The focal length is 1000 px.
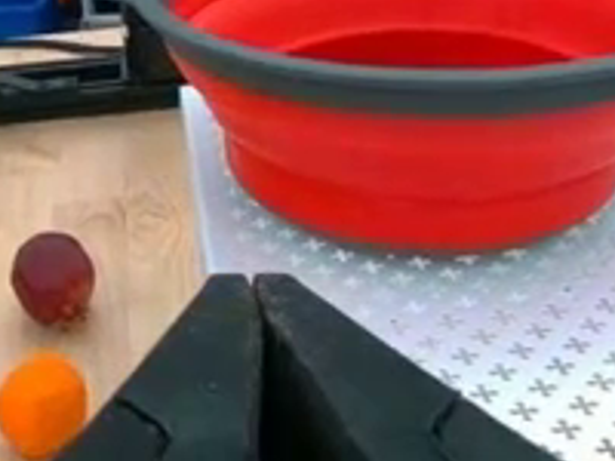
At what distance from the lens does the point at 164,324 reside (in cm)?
53.4

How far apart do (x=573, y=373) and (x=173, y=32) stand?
15.0 cm

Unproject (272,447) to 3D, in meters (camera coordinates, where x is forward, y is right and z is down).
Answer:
(0.090, -0.004, 0.019)

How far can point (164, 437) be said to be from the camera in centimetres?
6.8

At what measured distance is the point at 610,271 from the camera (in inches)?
13.01

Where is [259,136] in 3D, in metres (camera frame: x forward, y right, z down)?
(0.311, -0.016, -0.030)

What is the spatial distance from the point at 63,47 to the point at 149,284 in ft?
1.228

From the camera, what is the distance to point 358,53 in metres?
0.427

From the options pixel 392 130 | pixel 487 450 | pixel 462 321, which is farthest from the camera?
pixel 462 321

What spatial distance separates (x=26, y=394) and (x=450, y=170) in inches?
9.36

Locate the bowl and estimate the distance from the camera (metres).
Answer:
(453, 81), 0.261 metres

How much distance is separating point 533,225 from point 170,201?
0.354 meters

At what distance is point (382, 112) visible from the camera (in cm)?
27.2

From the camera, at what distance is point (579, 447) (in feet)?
0.878

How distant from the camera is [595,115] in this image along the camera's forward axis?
28.3 centimetres

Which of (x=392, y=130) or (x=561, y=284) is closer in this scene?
(x=392, y=130)

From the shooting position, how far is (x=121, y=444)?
0.067 meters
